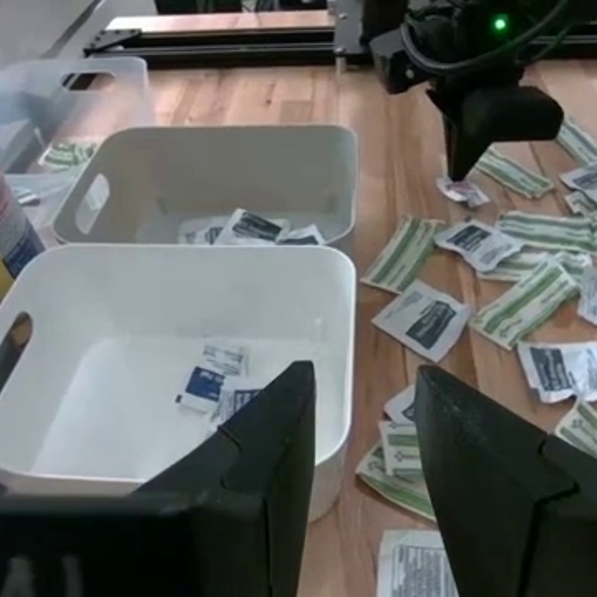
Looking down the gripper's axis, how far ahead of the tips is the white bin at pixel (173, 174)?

~14.0 in.

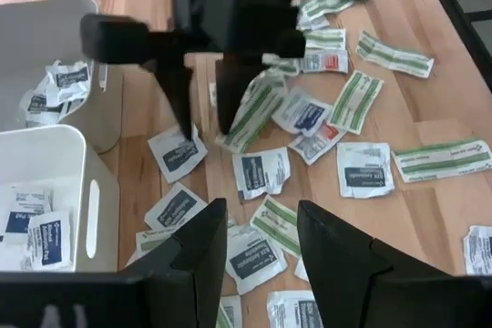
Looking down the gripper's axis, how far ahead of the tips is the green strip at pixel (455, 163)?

~6.8 in.

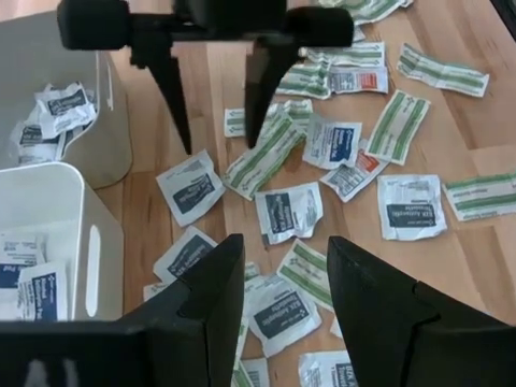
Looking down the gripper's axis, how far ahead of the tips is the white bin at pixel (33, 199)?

~5.6 in.

